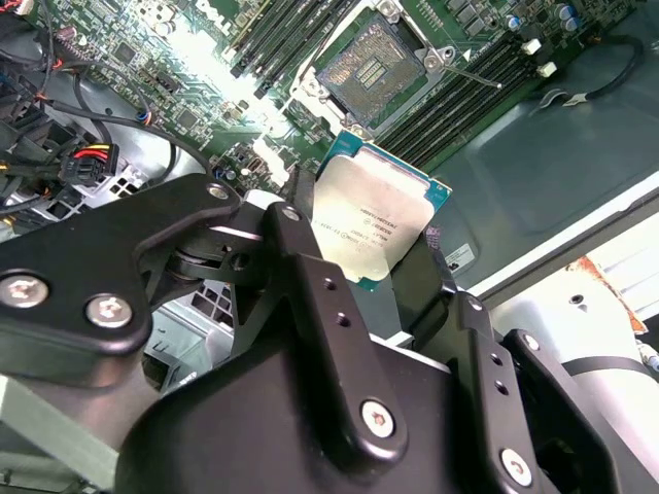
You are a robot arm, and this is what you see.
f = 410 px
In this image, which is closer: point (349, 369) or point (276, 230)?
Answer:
Point (349, 369).
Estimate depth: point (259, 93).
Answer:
0.295 meters.
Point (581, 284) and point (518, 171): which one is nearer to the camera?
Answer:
Point (518, 171).
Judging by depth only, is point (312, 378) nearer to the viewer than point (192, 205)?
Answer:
Yep.
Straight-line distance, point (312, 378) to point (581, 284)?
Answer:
0.404 meters.
